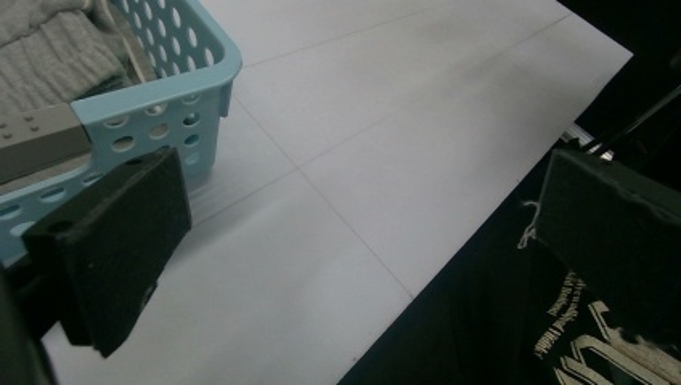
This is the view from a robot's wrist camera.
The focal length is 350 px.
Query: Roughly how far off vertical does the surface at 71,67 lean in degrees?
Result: 69
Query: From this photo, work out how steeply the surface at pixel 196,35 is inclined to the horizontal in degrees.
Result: 84
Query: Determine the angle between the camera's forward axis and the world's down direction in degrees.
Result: 36
